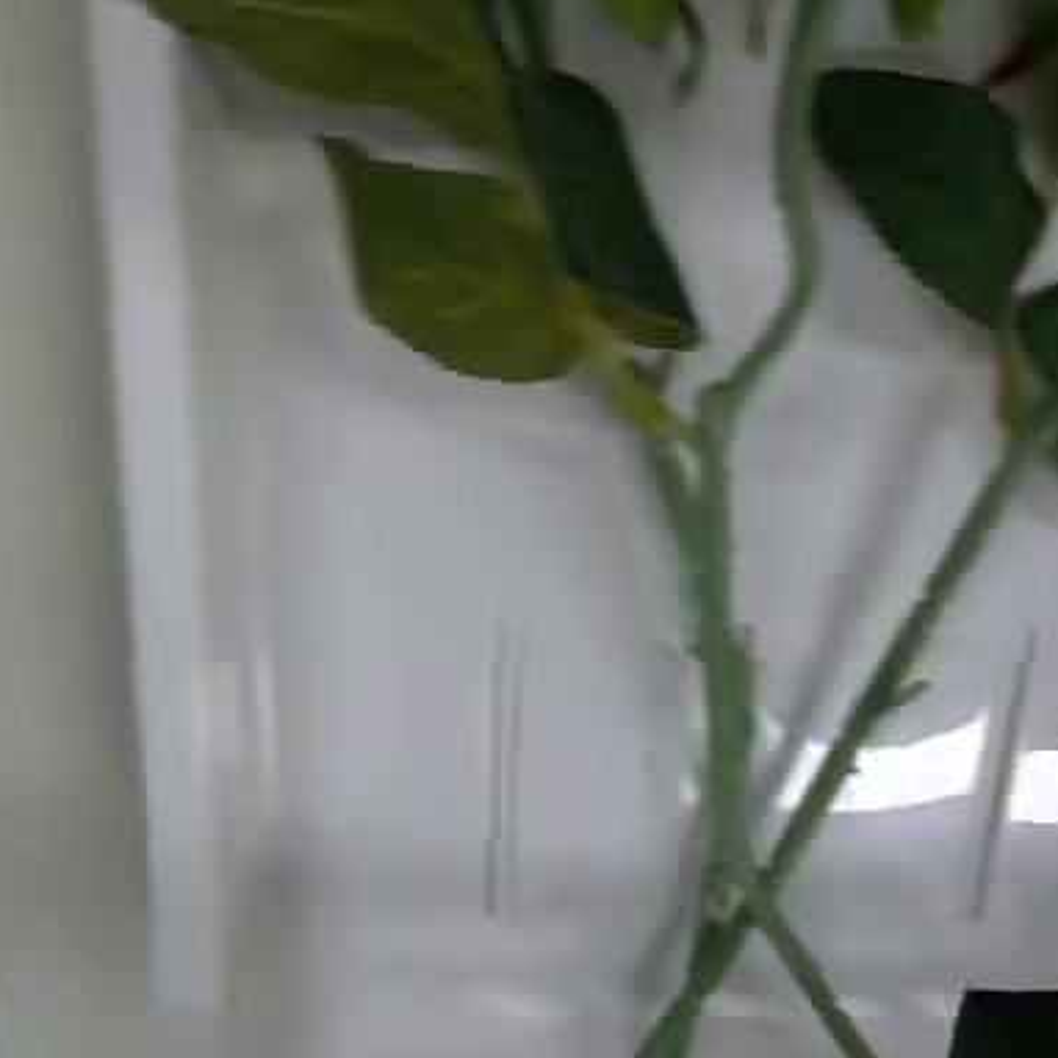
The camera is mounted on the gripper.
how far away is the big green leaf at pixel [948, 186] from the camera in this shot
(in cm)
19.2 centimeters.
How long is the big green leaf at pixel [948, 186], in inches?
1.8 inches.
